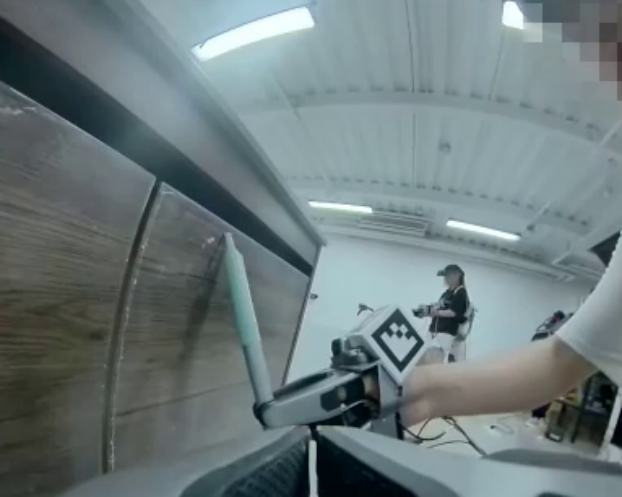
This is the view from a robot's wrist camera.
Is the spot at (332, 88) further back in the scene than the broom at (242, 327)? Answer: yep
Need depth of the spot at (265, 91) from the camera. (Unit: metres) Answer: 2.803 metres
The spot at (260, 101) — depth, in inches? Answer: 116.5 inches
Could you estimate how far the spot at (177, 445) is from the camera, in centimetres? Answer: 20.0 centimetres
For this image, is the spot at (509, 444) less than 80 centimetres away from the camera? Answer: nope
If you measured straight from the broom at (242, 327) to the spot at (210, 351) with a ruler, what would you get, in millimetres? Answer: 65 millimetres
